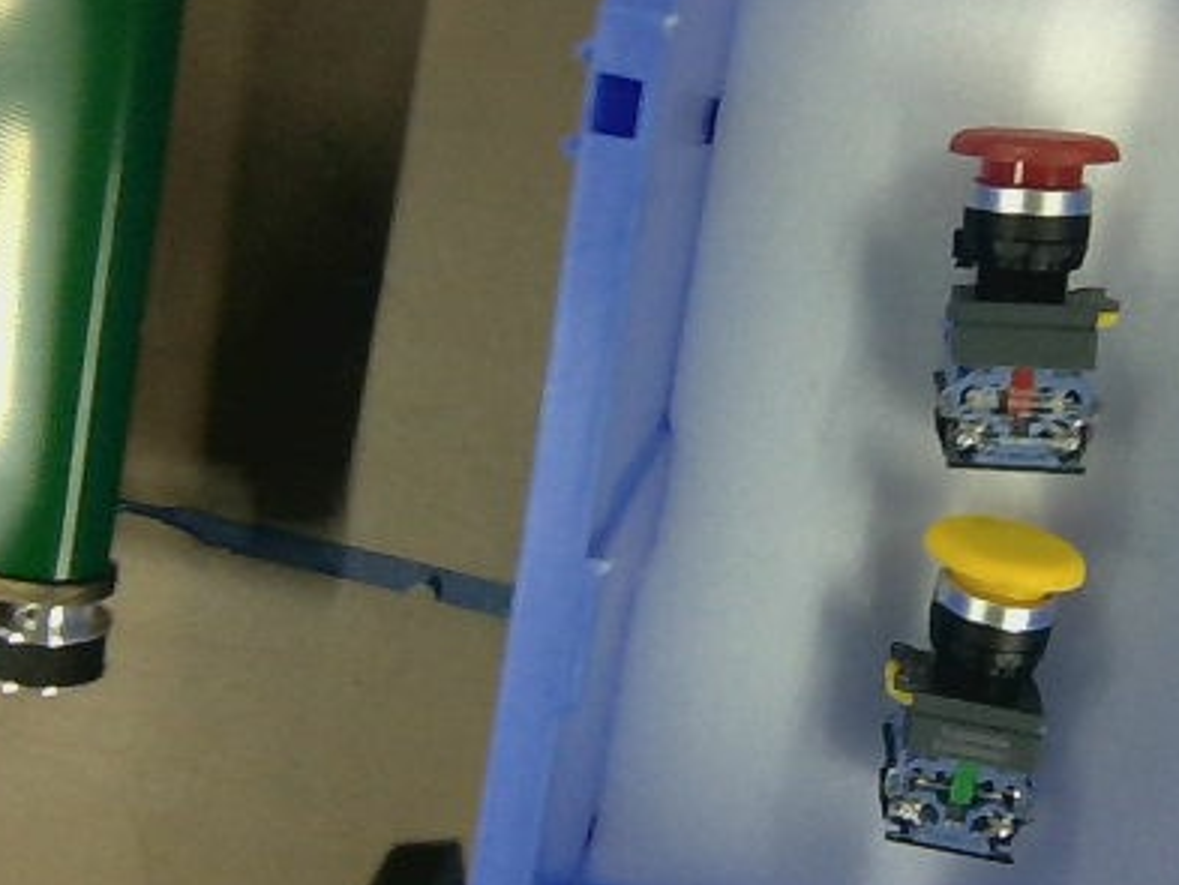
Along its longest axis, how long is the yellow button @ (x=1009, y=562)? 3.9 cm.
